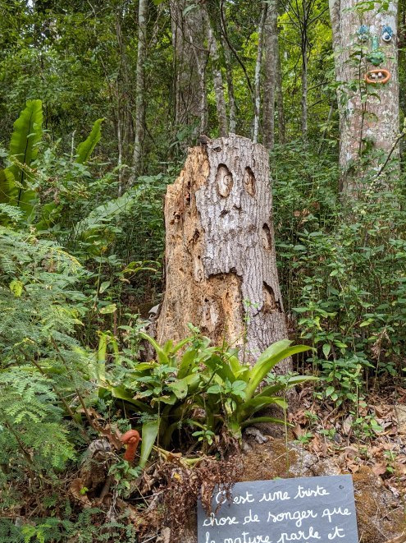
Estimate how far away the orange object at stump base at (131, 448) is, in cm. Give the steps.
Endpoints: (135, 429), (125, 460)
True size ≈ 15.3 cm
Size in the image = √((135 − 125)² + (460 − 429)²) = 33 px
Focal length ≈ 540 px
Distance from the camera = focal length × true size / size in the image = 540 × 15.3 / 33 = 250.4 cm
